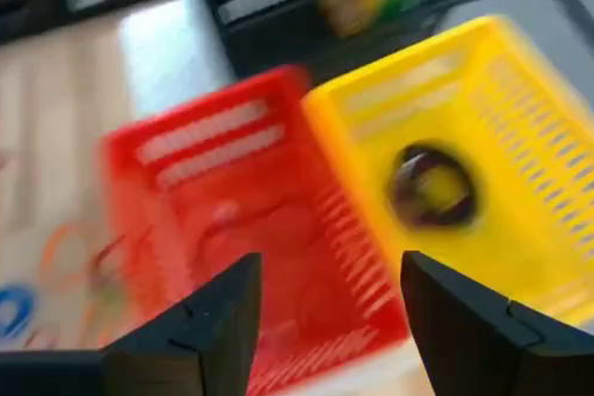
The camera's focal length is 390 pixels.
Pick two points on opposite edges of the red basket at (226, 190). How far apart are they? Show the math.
Real size ≈ 15.5 cm
Opposite edges: (187, 104), (302, 379)
Size in the image = √((302 - 187)² + (379 - 104)²) = 298 px
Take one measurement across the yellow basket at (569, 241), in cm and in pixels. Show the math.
Real size ≈ 15.4 cm
Opposite edges: (417, 44), (584, 321)
Size in the image = √((584 - 417)² + (321 - 44)²) = 323 px
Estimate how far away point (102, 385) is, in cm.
3.4
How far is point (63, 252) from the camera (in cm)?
39.8
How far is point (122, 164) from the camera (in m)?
0.207
